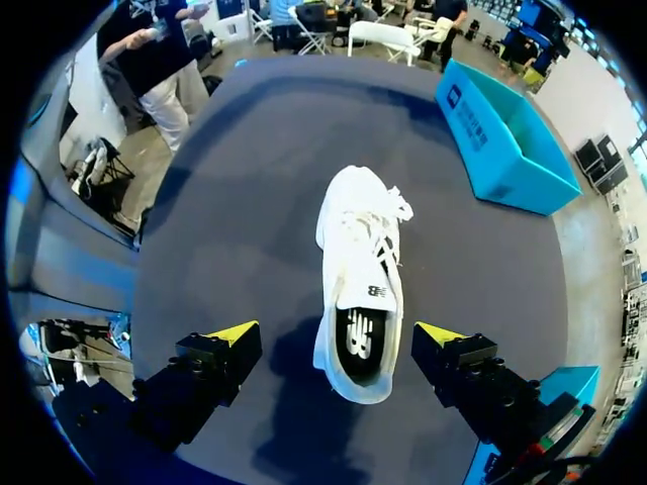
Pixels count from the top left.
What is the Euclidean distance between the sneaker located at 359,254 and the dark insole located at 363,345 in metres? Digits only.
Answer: 0.085
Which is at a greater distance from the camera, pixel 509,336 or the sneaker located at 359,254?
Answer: pixel 509,336
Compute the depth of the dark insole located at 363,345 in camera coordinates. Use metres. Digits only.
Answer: 0.181
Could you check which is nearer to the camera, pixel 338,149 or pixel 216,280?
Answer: pixel 216,280
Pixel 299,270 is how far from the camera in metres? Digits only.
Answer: 0.286
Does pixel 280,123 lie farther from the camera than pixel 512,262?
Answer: yes
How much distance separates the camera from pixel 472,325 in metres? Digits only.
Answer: 0.271
